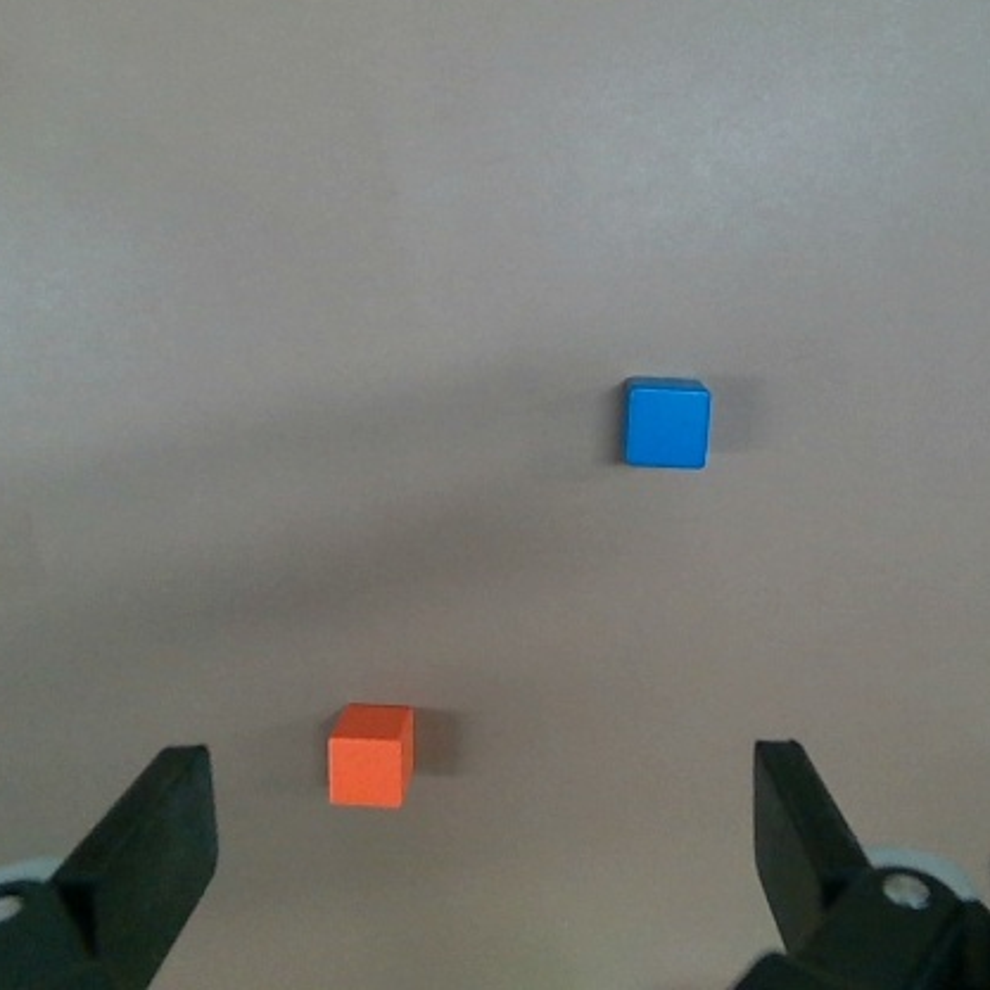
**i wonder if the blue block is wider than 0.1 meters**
No.

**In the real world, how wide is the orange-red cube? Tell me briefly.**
Best guess: 0.055 meters.

